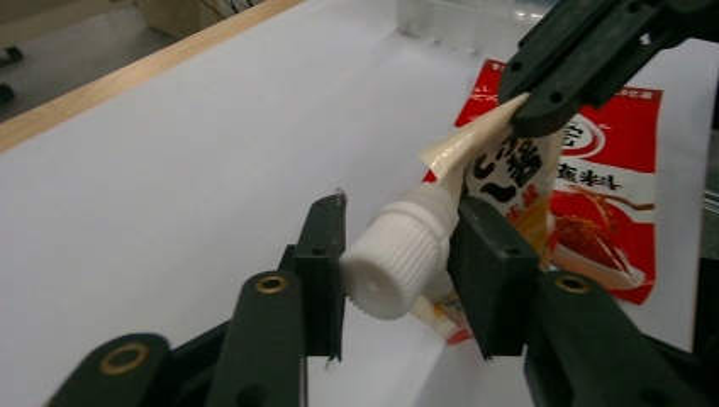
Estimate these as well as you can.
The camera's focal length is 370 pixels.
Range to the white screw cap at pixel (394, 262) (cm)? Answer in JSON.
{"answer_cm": 7.6}
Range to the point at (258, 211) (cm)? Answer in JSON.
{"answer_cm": 26.9}
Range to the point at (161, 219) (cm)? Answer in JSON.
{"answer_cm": 26.4}
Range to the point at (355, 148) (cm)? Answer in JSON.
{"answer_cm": 31.3}
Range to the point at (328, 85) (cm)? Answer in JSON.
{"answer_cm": 37.8}
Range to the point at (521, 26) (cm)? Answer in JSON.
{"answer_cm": 36.6}
